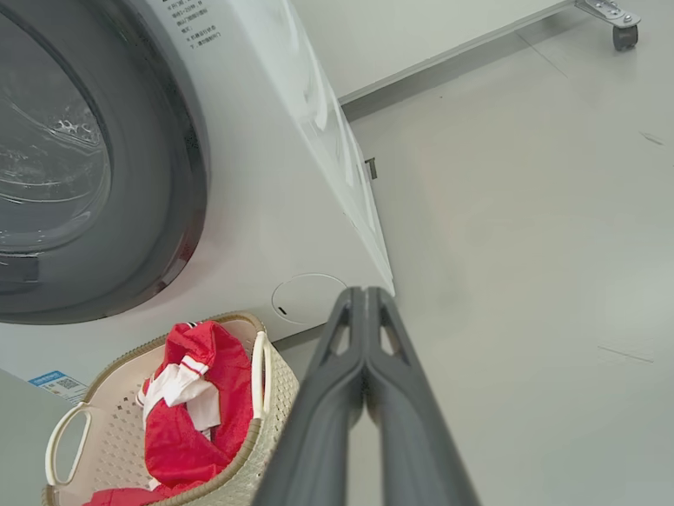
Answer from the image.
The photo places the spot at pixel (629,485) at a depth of 38 cm.
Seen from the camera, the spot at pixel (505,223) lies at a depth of 68 cm.
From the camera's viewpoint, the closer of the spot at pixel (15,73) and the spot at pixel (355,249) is the spot at pixel (15,73).
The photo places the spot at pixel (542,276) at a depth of 58 cm.
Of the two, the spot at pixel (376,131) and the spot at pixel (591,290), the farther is the spot at pixel (376,131).
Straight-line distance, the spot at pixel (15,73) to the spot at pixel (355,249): 39 cm.
